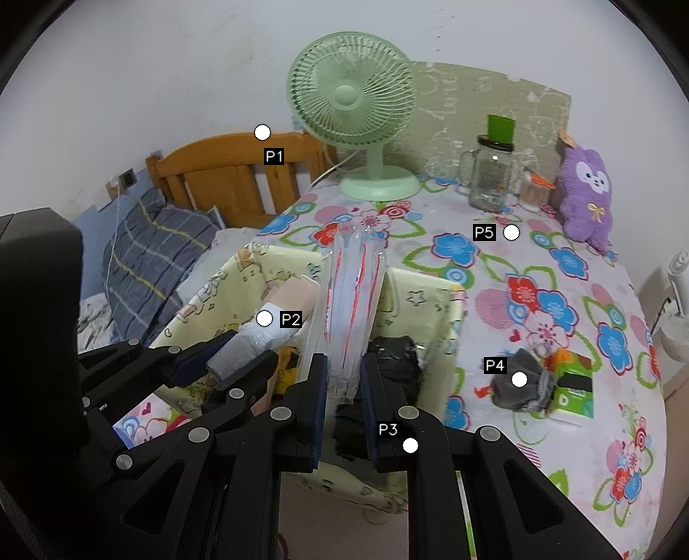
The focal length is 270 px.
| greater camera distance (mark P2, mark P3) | mark P2 |
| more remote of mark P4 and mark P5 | mark P5 |
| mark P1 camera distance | 0.64 m |
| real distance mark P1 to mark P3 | 0.81 m |
